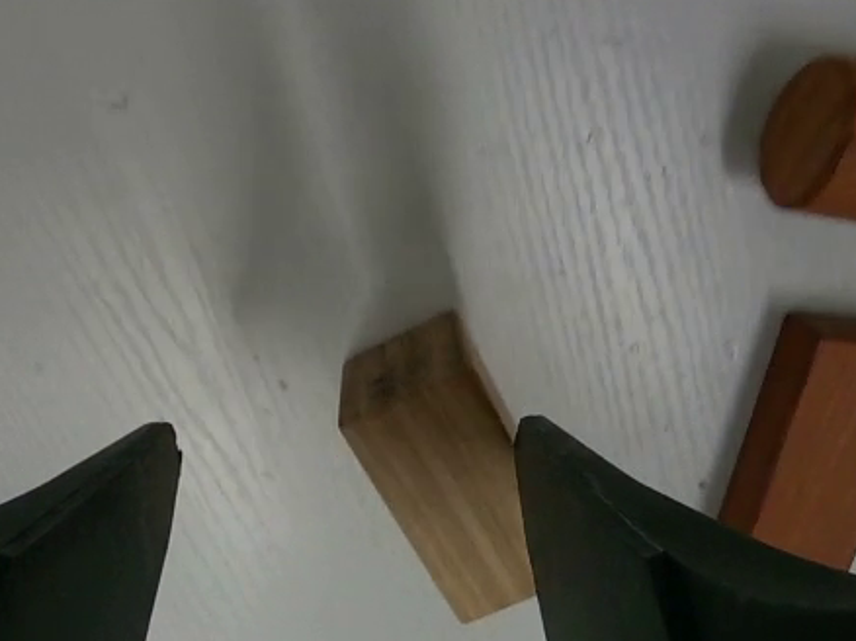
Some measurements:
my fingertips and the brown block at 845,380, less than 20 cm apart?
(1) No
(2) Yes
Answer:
2
